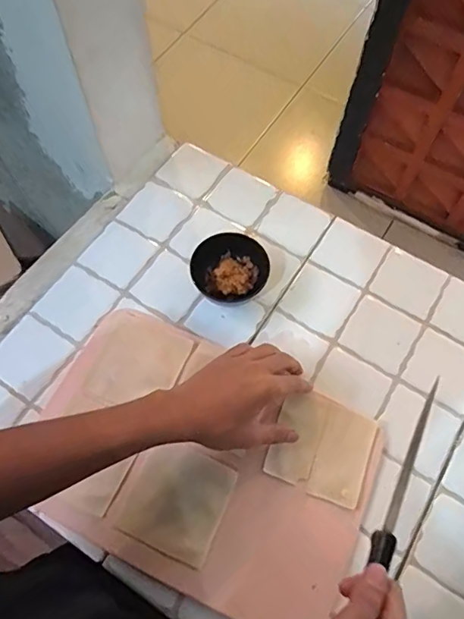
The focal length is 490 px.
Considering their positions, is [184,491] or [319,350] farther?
[319,350]

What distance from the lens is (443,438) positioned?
535 millimetres

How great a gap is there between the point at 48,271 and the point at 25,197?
1.330ft

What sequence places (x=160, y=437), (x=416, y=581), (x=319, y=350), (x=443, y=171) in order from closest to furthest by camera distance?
(x=160, y=437)
(x=416, y=581)
(x=319, y=350)
(x=443, y=171)

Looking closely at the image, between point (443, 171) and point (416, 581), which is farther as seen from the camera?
point (443, 171)

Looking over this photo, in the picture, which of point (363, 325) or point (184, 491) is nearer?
point (184, 491)

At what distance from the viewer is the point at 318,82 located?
2.15 metres

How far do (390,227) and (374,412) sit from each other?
4.312 ft

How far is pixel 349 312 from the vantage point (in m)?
0.60

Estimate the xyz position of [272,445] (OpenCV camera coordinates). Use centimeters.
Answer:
(4.3, 14.4, 51.6)

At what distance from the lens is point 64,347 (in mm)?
578

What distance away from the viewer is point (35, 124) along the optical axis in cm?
67.7

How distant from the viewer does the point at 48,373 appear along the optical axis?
0.56 meters

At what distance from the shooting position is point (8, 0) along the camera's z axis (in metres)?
0.51

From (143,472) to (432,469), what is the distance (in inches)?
12.07

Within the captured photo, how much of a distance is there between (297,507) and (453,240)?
1.41 meters

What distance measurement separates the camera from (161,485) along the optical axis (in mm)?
500

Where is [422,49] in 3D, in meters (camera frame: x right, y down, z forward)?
(0.483, -0.658, 1.234)

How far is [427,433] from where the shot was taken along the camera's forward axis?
1.761 ft

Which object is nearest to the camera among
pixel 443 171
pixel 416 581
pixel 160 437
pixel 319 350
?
pixel 160 437

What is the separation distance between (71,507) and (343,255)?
0.43 m

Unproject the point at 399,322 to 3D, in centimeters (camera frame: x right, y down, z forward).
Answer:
(20.4, 1.5, 59.1)

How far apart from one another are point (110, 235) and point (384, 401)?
39.9cm
